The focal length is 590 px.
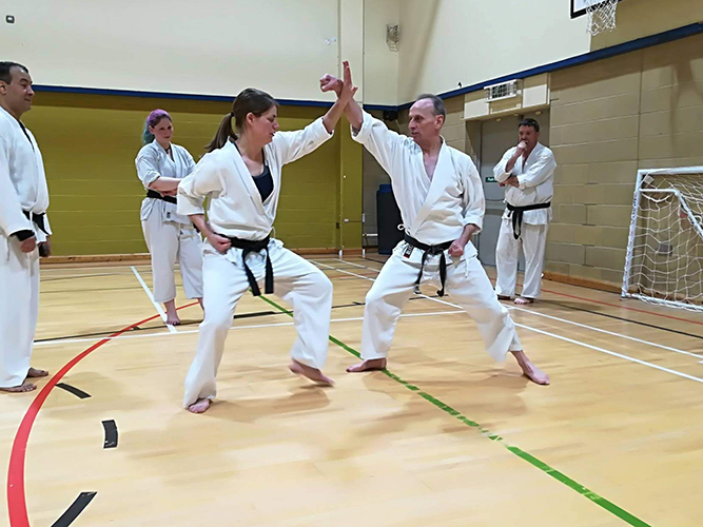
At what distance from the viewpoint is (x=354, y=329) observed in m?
4.47

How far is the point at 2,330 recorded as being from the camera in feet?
9.58

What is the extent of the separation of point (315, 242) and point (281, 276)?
7591mm

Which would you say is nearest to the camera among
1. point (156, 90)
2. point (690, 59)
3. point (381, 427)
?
point (381, 427)

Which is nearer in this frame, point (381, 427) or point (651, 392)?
point (381, 427)

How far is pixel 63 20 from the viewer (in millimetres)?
8581

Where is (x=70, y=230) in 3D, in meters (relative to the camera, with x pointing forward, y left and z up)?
(8.99, 4.31, 0.51)

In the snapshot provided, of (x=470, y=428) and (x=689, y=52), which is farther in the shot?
(x=689, y=52)

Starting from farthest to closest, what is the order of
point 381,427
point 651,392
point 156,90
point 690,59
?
point 156,90, point 690,59, point 651,392, point 381,427

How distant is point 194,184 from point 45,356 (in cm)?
177

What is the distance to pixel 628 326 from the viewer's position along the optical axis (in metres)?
4.60

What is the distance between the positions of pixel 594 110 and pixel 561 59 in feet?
2.64

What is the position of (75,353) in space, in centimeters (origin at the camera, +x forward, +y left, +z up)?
(374, 176, -57)

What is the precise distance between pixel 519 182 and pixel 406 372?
2860mm

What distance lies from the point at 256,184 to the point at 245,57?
7484mm

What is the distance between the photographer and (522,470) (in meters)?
2.14

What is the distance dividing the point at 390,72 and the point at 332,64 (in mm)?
1124

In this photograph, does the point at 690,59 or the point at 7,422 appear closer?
the point at 7,422

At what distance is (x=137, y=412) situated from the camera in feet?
8.86

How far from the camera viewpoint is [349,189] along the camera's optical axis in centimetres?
1031

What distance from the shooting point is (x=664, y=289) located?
231 inches

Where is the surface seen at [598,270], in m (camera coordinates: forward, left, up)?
(6.65, -2.73, -0.08)

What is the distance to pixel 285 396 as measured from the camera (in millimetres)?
2949
